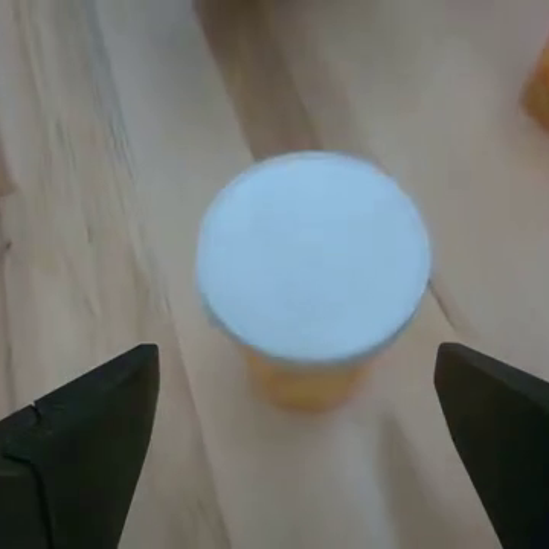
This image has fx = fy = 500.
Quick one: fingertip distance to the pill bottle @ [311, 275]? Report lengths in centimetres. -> roughly 2.5 centimetres
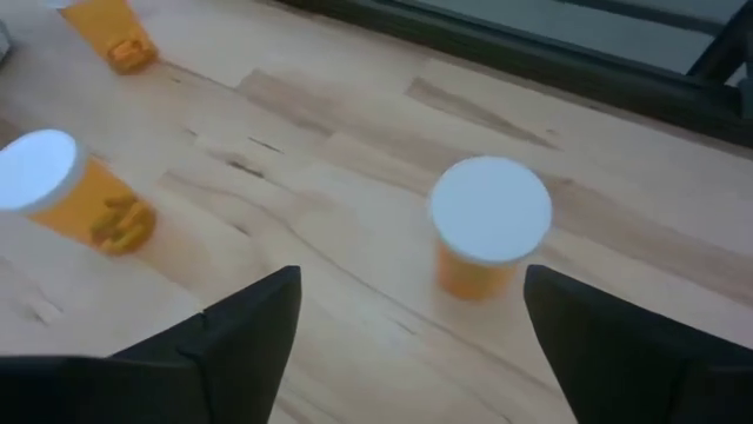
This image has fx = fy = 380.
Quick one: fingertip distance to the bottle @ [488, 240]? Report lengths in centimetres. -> roughly 4.3 centimetres
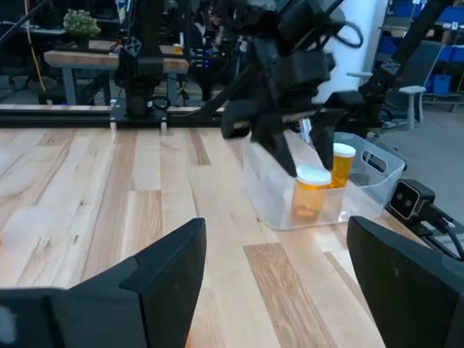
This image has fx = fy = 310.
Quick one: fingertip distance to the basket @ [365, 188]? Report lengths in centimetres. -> roughly 33.1 centimetres
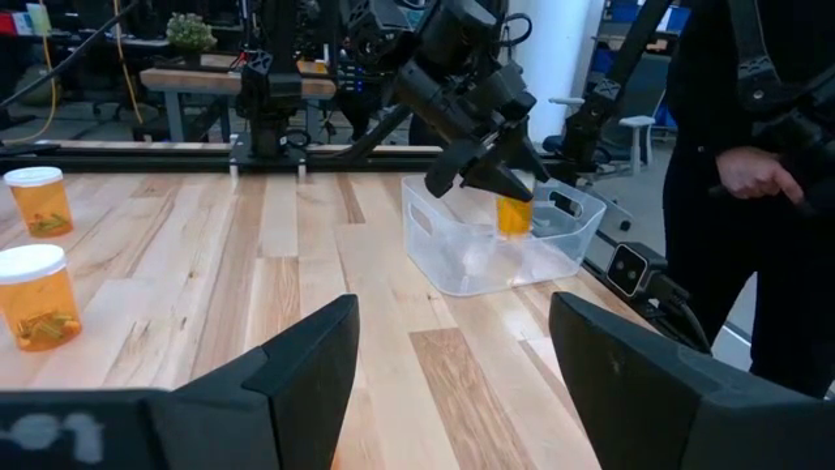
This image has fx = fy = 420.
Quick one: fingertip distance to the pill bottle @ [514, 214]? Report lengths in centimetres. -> roughly 38.5 centimetres
